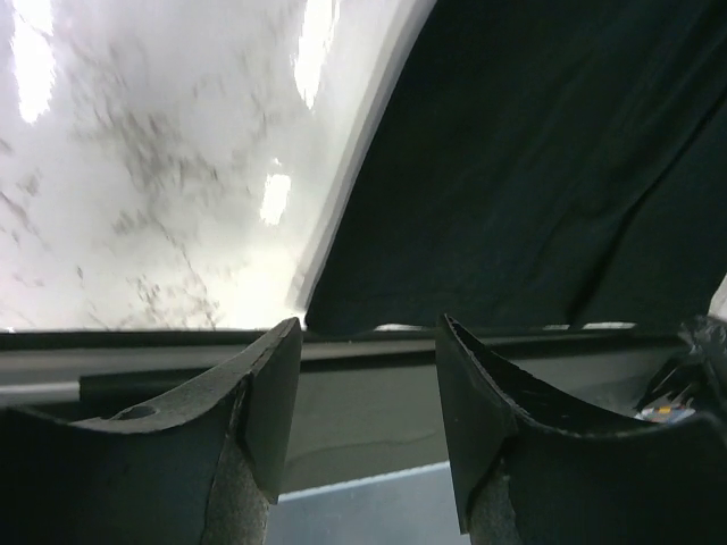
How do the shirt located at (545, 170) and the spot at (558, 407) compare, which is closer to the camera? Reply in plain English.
The spot at (558, 407), by the look of it.
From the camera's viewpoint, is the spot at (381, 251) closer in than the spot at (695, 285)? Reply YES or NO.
YES
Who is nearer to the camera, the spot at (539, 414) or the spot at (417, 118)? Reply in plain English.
The spot at (539, 414) is nearer the lens.
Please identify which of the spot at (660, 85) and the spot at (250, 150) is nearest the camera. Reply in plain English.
The spot at (250, 150) is nearer.
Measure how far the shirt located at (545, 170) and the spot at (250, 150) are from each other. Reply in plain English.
~13.0 centimeters
